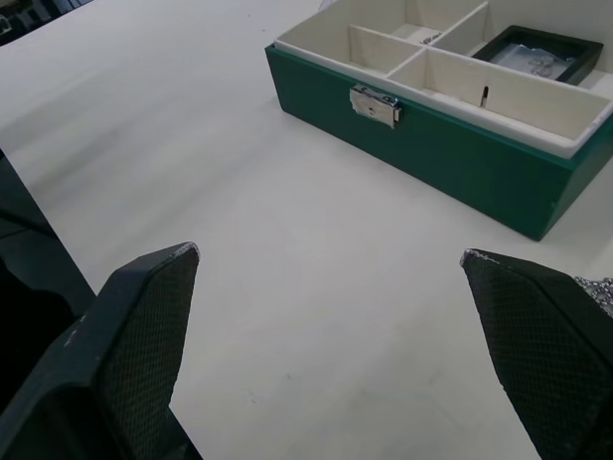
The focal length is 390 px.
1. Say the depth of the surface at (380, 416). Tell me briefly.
Estimated at 0.168 m.
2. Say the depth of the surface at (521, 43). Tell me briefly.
Estimated at 0.294 m.
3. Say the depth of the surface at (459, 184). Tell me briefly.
Estimated at 0.223 m.
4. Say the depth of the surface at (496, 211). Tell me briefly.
Estimated at 0.215 m.
